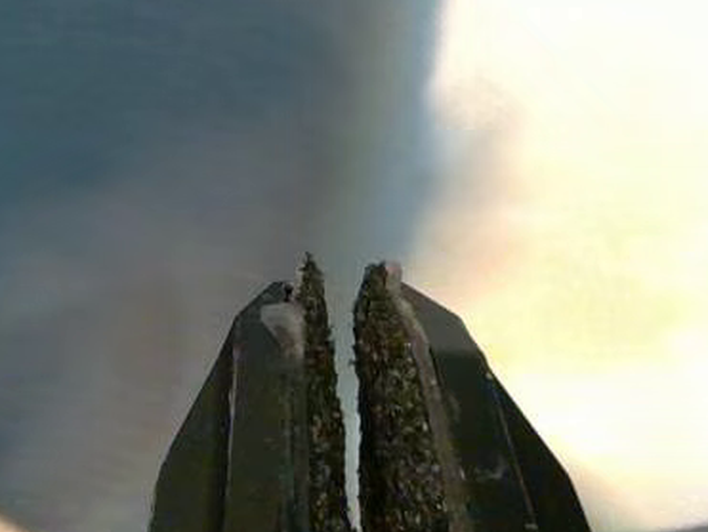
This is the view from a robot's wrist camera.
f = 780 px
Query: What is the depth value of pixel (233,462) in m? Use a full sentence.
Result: Relative to the camera, pixel (233,462) sits at a depth of 0.074 m.
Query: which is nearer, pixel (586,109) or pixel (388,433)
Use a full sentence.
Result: Checking pixel (586,109) against pixel (388,433), the one with less depth is pixel (388,433).
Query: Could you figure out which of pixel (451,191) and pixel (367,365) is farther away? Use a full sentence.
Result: From the camera's viewpoint, the farther of pixel (451,191) and pixel (367,365) is pixel (451,191).
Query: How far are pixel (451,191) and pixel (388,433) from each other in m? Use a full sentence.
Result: The direct distance between pixel (451,191) and pixel (388,433) works out to 0.205 m.
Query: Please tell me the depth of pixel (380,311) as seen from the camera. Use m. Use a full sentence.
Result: The depth of pixel (380,311) is 0.098 m.
